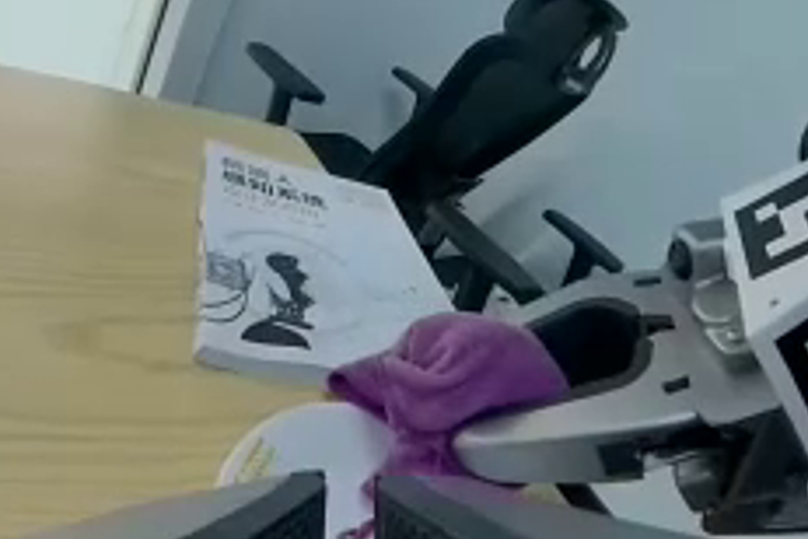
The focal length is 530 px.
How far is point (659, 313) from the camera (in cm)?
21.4
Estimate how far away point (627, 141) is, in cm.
135.2
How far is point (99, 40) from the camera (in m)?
1.557
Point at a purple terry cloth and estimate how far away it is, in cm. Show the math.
Pixel: (459, 369)
Endpoints: (389, 429), (529, 337)
Apparent size = sqrt((529 - 389)^2 + (429 - 337)^2) = 168 px
Real size ≈ 7.2 cm
Depth = focal length * real size / apparent size = 530 * 7.2 / 168 = 22.7 cm
